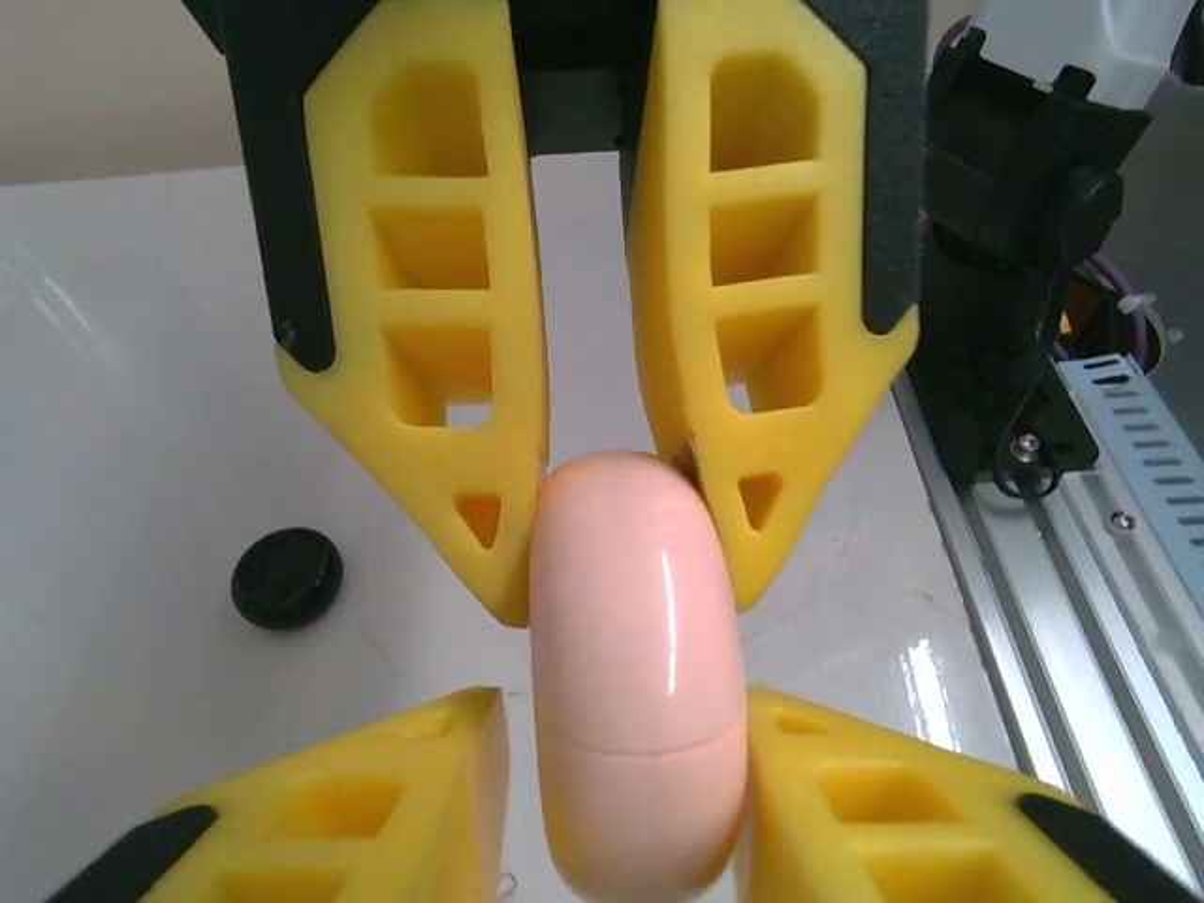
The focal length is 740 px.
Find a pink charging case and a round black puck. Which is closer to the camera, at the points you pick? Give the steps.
Pink charging case: at (631, 567), depth ≈ 7.0 cm
Round black puck: at (288, 578), depth ≈ 33.0 cm
Compare the depths: 7.0 < 33.0
Closer to the camera: pink charging case
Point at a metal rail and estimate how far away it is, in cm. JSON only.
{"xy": [1110, 546], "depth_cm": 32.9}
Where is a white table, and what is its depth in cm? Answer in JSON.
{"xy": [153, 377], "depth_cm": 44.8}
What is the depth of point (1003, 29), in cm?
28.7
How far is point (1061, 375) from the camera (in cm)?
39.5
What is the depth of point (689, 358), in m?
0.077
